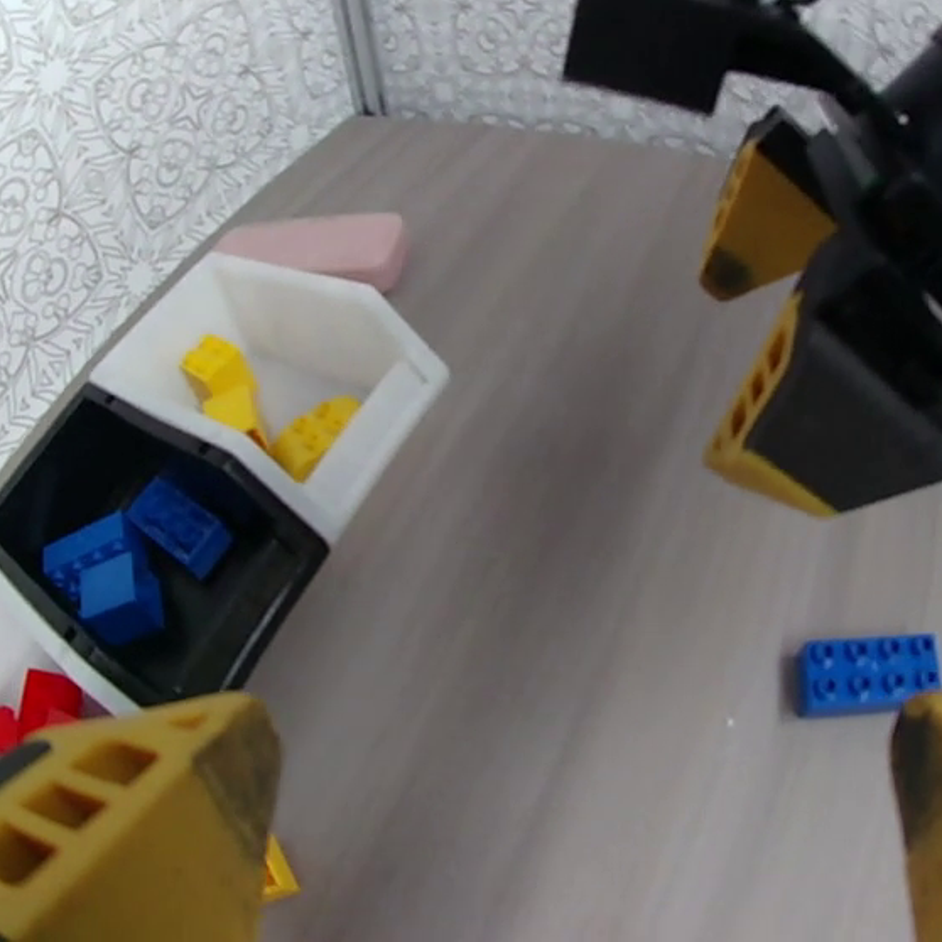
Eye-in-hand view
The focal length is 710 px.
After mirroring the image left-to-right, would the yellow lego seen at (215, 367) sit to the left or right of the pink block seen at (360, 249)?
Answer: right
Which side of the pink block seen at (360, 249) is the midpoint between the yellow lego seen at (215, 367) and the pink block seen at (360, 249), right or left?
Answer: left
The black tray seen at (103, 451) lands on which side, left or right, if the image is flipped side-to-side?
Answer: right
